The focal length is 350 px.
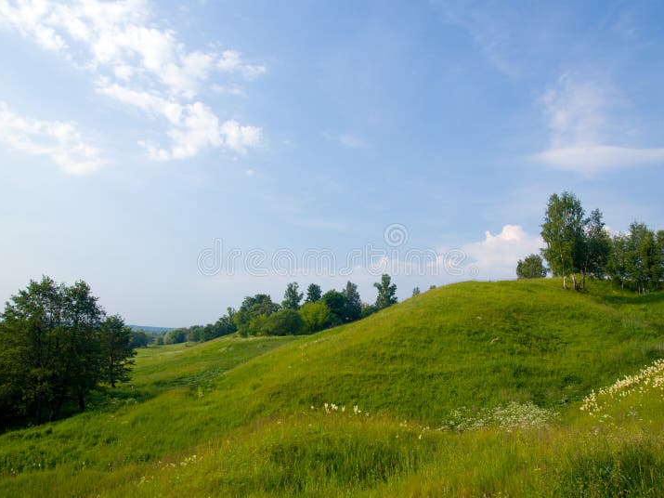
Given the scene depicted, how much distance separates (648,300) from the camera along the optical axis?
129 feet

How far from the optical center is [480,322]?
27999 mm

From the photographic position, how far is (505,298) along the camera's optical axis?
34.7 metres

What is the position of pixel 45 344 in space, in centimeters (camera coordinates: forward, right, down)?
(2430, -1946, 649)

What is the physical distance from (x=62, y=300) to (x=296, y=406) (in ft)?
64.9

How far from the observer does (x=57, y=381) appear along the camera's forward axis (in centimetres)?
2383

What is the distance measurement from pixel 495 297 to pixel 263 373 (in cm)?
2398

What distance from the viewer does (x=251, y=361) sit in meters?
33.1

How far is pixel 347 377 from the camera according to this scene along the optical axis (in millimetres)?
21073

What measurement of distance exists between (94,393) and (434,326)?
28717mm

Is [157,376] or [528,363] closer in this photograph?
[528,363]

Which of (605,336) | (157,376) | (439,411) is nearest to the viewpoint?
(439,411)

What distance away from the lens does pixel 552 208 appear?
46995mm

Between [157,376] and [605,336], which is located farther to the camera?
[157,376]

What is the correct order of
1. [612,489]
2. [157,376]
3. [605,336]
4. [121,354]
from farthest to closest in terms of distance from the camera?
[157,376] > [121,354] > [605,336] > [612,489]

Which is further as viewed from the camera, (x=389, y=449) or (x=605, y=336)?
(x=605, y=336)

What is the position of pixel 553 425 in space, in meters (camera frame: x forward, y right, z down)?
(10.95, 6.97, 5.58)

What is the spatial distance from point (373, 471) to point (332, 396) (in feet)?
41.1

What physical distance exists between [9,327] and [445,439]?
2820 centimetres

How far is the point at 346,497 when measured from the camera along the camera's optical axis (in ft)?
19.4

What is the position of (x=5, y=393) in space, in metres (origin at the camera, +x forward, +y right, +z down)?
(22.05, -20.09, 8.91)

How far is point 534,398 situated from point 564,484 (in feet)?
47.5

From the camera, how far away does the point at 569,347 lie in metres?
23.3
